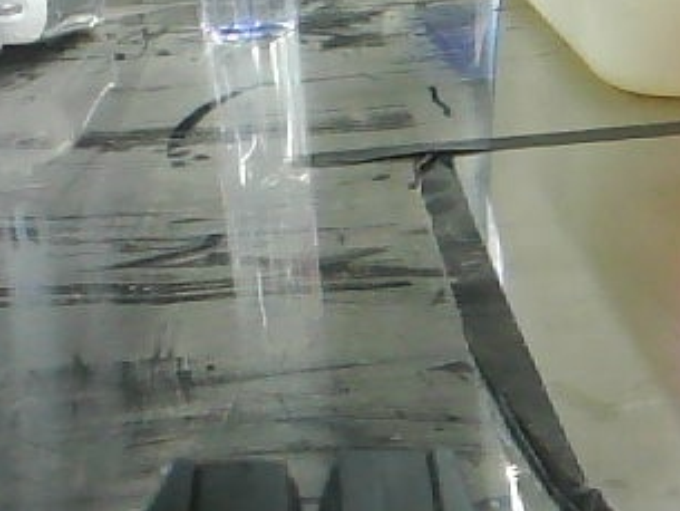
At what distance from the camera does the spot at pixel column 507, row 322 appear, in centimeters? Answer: 33.2 centimeters
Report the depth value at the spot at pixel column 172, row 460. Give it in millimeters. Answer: 277 millimeters
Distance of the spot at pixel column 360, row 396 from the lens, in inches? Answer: 11.8 inches
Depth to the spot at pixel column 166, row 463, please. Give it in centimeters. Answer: 27.6 centimeters
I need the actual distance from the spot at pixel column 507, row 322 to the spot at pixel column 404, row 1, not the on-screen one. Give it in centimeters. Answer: 46.4 centimeters
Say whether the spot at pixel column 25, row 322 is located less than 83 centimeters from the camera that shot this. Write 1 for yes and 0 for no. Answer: 1
